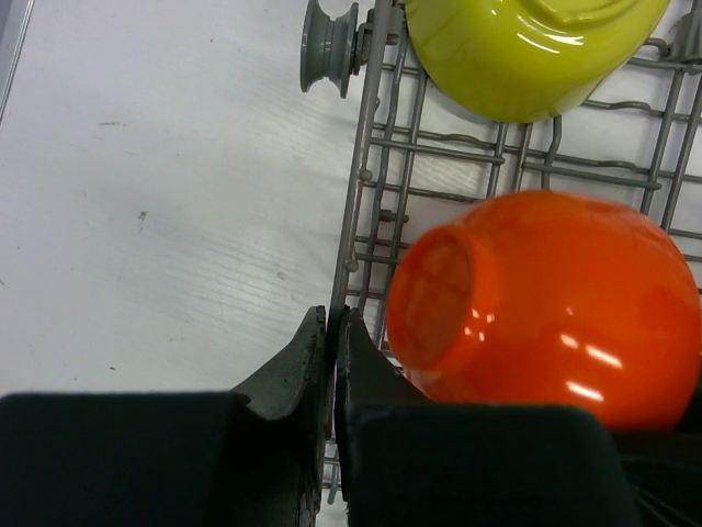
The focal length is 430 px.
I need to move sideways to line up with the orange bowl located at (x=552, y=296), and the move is 6 centimeters to the right.
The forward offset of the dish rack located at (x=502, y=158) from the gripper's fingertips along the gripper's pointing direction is 10 centimeters.
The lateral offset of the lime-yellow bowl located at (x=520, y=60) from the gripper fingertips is 7 centimeters to the right.
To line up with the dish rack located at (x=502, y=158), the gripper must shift right.
